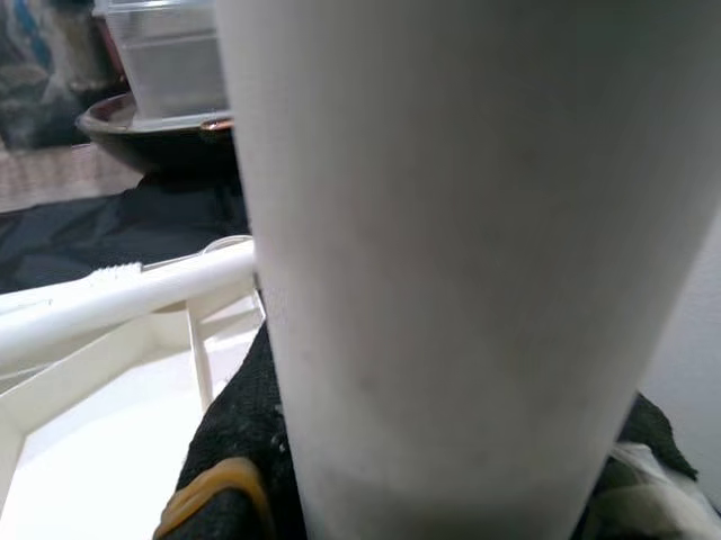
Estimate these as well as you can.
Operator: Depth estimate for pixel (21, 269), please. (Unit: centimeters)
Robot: 45.4
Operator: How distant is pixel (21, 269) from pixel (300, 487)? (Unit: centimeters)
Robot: 50.9
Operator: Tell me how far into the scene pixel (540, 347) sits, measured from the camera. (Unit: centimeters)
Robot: 5.2
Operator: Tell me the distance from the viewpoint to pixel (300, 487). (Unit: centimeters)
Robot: 6.9
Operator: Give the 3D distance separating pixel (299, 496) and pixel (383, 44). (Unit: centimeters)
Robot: 6.3
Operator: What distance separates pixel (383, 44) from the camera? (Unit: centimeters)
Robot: 4.0
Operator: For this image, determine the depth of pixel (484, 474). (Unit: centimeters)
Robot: 6.1
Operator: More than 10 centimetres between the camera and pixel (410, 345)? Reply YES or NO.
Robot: NO.
